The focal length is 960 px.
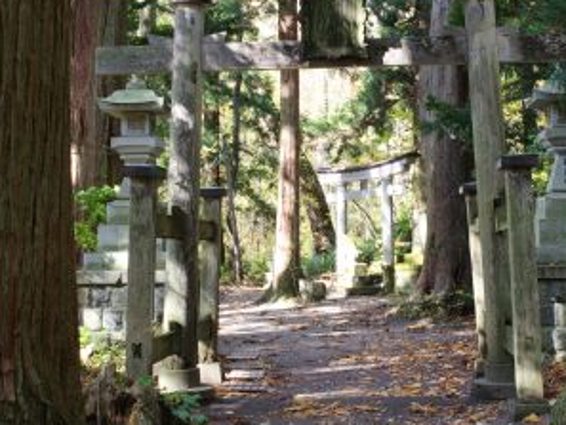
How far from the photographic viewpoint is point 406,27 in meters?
17.7

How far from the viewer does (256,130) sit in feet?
89.1

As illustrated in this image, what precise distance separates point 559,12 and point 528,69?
14.1 ft

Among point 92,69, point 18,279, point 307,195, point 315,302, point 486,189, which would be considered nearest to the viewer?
point 18,279

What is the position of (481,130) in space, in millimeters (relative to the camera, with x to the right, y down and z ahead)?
(1741, -719, 8384)

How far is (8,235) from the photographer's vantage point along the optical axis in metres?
4.12

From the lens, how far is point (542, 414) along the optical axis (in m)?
6.83

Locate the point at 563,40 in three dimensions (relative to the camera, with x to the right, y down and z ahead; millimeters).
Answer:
(2562, -1567, 8683)

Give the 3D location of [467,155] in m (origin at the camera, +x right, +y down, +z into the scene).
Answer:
(2.72, -0.84, 14.08)

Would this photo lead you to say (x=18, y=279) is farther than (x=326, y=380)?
No

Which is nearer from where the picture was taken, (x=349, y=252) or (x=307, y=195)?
(x=349, y=252)

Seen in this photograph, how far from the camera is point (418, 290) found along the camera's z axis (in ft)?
47.9

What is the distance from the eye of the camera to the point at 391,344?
11.9 meters

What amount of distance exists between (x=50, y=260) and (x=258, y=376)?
17.6ft

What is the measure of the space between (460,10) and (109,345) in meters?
5.35

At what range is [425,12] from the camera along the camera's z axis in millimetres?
17535

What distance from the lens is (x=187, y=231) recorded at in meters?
8.42

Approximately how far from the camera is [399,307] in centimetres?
1513

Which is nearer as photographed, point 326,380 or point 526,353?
point 526,353

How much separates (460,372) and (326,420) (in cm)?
226

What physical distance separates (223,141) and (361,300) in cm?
959

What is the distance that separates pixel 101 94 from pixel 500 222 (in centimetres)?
623

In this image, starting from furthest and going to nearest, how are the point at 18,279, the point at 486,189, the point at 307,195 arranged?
the point at 307,195, the point at 486,189, the point at 18,279
